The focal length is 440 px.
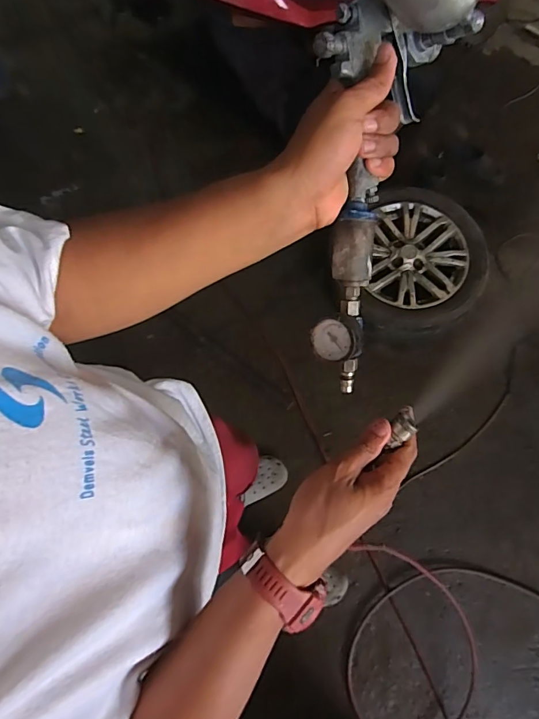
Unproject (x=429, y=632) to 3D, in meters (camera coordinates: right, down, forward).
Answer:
(0.487, 0.789, 1.272)

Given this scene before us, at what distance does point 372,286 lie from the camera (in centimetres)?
139.2

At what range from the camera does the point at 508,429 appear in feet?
4.545

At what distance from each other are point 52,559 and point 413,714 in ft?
4.581

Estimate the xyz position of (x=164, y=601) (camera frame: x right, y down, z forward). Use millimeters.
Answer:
(-73, 182, 367)

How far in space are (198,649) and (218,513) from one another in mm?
151

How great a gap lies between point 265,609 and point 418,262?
1296 mm

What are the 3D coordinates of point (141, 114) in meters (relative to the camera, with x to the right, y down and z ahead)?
(-0.528, -1.081, 1.945)

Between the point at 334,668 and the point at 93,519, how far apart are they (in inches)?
51.06

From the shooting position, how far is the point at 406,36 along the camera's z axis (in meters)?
0.336

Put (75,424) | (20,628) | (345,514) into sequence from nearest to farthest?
(20,628) → (75,424) → (345,514)

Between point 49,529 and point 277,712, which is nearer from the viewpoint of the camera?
point 49,529

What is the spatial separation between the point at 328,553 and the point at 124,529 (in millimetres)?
157

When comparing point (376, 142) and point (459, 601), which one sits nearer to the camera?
point (376, 142)

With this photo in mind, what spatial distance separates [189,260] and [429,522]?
49.92 inches

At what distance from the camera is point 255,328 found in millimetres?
1557

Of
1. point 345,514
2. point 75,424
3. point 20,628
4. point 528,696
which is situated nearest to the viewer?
point 20,628

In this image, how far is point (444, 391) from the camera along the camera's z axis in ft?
4.706

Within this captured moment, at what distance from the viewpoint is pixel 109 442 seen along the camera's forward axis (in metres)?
0.329

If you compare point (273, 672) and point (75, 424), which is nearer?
point (75, 424)

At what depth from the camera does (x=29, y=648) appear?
0.248 m

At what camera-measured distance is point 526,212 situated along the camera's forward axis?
1551 millimetres

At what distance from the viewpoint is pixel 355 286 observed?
363 millimetres
